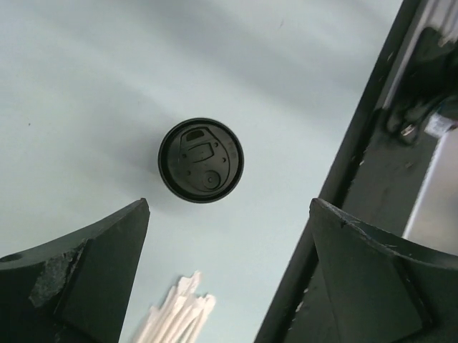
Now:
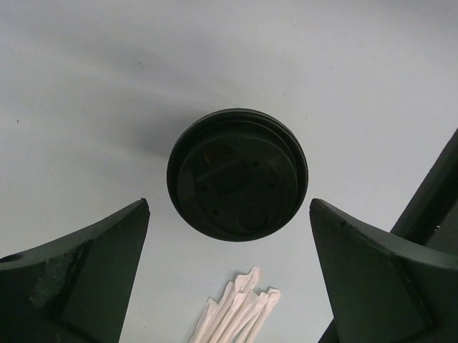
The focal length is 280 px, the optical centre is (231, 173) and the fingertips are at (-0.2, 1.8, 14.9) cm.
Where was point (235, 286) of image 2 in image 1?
[178, 288]
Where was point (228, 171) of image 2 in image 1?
[200, 147]
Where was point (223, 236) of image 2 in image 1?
[192, 193]
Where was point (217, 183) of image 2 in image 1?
[192, 153]
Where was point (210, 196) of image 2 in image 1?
[187, 161]
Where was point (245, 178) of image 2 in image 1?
[209, 153]
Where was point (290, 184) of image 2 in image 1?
[235, 159]
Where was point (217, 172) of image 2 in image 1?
[193, 147]
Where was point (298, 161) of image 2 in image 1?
[239, 150]
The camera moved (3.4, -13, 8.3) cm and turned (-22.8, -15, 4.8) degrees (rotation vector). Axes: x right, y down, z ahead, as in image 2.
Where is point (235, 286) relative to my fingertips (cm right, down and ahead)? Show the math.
Same point in image 1: (178, 288)
Lens distortion: small
Without the rotation = (178, 288) rotated by (22.8, 15, -4.8) degrees = (258, 170)
Shift in y = 170 - 286 = -116 px
Pixels from centre = 170 - 173 = -3 px
Depth = (focal length × move down - pixels from centre × move ahead) / shift = (280 × (-13) - (-3) × 8.3) / (-116) = (-3640 - (-24.9)) / (-116) = -3615.1 / (-116) = 31.2 cm
Right of the camera = (x - centre x) × depth / focal length = (235 - 231) × 31.2 / 280 = 0.4 cm
Down from the camera = (y - centre y) × depth / focal length = (286 - 173) × 31.2 / 280 = 12.6 cm
Offset = (right, down, depth) - fingertips = (0.4, 12.6, 31.2) - (-0.2, 1.8, 14.9) = (0.6, 10.8, 16.3) cm
Between the fingers? no
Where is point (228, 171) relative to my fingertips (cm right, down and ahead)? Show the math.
Same point in image 1: (200, 147)
Lens distortion: small
Without the rotation = (200, 147) rotated by (22.8, 15, -4.8) degrees = (268, 22)
Shift in y = 22 - 171 = -149 px
Pixels from centre = 22 - 173 = -151 px
Depth = (focal length × move down - pixels from centre × move ahead) / shift = (280 × (-13) - (-151) × 8.3) / (-149) = (-3640 - (-1253.3)) / (-149) = -2386.7 / (-149) = 16.0 cm
Right of the camera = (x - centre x) × depth / focal length = (228 - 231) × 16.0 / 280 = -0.2 cm
Down from the camera = (y - centre y) × depth / focal length = (171 - 173) × 16.0 / 280 = -0.1 cm
Offset = (right, down, depth) - fingertips = (-0.2, -0.1, 16.0) - (-0.2, 1.8, 14.9) = (0.0, -1.9, 1.1) cm
Between the fingers? no
